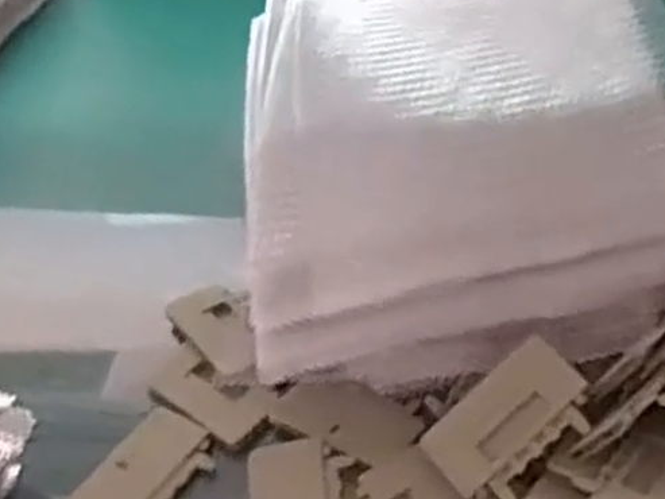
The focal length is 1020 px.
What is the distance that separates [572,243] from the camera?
578mm

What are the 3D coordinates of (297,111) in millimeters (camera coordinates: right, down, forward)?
(-22, -90, 662)

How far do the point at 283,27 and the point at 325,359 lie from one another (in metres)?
0.28

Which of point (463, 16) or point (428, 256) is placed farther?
point (463, 16)

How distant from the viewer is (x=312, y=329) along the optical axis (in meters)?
0.59

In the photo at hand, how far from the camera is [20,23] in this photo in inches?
40.91

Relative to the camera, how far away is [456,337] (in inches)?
23.64

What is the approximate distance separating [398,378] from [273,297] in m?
0.09

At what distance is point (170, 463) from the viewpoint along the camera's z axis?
1.986 feet

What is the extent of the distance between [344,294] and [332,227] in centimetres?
4.1

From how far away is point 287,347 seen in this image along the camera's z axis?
591mm

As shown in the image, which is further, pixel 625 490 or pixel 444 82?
pixel 444 82

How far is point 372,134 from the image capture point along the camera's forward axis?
630 mm

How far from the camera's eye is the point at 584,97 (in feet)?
2.01

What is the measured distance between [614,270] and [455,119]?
13.7 centimetres

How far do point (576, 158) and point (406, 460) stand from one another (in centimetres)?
20.1

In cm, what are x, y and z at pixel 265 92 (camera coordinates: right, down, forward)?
(-4.7, -10.9, 71.1)

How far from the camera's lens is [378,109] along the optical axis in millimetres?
646

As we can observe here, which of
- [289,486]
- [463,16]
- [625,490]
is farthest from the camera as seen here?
[463,16]

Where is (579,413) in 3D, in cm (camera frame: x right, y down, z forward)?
(12.6, 8.3, 52.0)

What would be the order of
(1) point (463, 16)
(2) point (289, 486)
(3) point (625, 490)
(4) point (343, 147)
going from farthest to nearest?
(1) point (463, 16) → (4) point (343, 147) → (2) point (289, 486) → (3) point (625, 490)

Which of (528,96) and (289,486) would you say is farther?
(528,96)

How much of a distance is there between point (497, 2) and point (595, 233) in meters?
0.22
